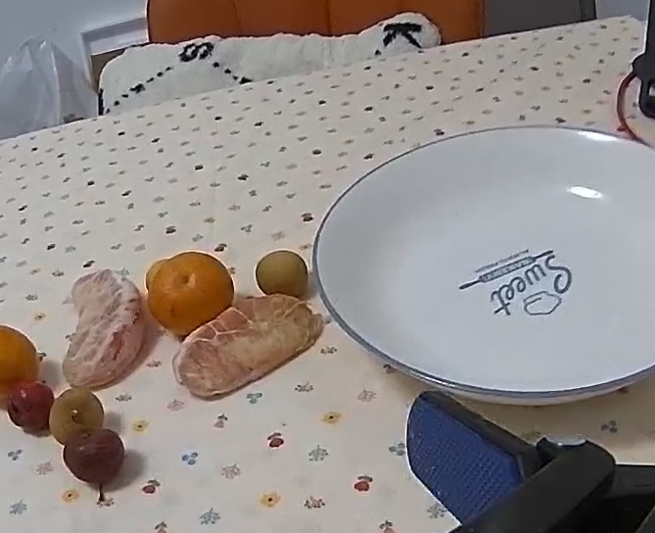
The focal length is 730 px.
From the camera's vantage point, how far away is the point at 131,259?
441mm

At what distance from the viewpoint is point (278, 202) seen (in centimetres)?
46.8

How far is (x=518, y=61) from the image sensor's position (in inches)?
23.04

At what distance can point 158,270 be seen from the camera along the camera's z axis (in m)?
0.387

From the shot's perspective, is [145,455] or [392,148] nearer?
[145,455]

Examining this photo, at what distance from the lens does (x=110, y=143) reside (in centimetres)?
60.1

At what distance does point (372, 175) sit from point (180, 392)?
0.154m

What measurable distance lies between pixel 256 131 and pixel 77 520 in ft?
1.161

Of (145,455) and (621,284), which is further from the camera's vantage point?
(621,284)

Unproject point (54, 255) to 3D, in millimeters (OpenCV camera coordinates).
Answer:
(-181, -7, 464)

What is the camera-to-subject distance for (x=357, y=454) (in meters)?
0.295

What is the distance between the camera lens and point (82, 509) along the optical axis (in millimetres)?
287

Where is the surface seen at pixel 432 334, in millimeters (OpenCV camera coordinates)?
(49, 32, 340)

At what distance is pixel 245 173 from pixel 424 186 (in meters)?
0.155

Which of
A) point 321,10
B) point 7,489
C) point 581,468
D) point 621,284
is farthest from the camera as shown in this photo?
point 321,10

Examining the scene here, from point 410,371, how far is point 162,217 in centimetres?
25.8

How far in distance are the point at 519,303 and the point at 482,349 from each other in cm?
3.6

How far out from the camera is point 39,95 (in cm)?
161.7

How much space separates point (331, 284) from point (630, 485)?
24.9 centimetres

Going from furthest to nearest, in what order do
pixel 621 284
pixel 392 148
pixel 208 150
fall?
pixel 208 150 → pixel 392 148 → pixel 621 284

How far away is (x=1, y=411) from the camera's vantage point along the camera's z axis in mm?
343

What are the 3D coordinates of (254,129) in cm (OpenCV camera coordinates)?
(-5.7, -10.7, 56.7)

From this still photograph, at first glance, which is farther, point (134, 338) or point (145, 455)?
point (134, 338)
